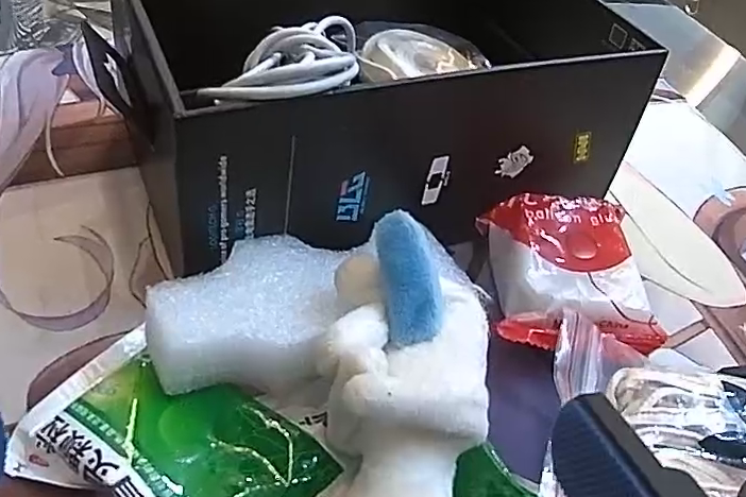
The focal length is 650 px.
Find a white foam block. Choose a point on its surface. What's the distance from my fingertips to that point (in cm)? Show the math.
Where the fingertips would meet: pixel (278, 378), depth ≈ 13.1 cm
White foam block: pixel (233, 322), depth ≈ 15.8 cm
Forward = object depth - fingertip depth = 15.8 - 13.1 = 2.7 cm
Right of the fingertips ≈ -1.1 cm
Down from the fingertips ≈ -0.7 cm
Total distance = √(forward² + right² + down²) = √(2.7² + (-1.1)² + (-0.7)²) = 3.0 cm
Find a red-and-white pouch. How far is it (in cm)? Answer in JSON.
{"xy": [562, 258], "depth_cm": 19.5}
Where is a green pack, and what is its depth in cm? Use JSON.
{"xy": [190, 460], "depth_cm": 14.8}
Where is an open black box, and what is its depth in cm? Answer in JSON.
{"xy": [392, 141], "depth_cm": 17.9}
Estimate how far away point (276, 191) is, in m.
0.17
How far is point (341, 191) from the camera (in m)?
0.18
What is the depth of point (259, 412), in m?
0.16
